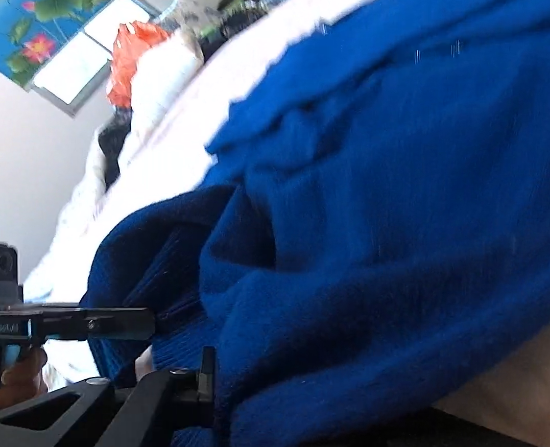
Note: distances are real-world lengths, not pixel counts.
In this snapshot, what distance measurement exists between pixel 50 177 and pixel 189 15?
57.36 inches

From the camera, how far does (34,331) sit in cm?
17.7

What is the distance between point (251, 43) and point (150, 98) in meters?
0.424

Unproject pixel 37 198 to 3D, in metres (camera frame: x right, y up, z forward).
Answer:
(-1.493, 0.191, 2.084)

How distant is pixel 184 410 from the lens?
0.280 feet

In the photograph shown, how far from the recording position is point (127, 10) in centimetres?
247.0

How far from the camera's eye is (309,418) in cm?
6.8

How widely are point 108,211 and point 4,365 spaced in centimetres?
72.3

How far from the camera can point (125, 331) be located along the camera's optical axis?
7.62 inches

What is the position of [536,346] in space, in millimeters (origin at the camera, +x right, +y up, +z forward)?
(97, -40, 109)

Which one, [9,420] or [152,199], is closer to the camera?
[9,420]

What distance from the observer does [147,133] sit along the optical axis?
1.115 metres

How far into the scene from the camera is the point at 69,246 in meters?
1.075

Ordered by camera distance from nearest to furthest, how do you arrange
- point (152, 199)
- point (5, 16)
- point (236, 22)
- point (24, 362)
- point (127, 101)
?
point (24, 362) → point (152, 199) → point (236, 22) → point (127, 101) → point (5, 16)

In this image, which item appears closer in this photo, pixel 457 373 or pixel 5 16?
pixel 457 373

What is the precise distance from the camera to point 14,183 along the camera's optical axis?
199.5 centimetres

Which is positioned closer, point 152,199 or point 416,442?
point 416,442

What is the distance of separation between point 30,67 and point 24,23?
0.381m

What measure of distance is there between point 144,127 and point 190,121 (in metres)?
0.441

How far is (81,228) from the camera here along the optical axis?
107.8cm

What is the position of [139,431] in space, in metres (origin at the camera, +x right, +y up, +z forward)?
(-0.025, -0.039, 0.061)

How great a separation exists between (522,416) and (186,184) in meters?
0.492

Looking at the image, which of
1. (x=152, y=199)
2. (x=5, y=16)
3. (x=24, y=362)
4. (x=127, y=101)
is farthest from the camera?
(x=5, y=16)
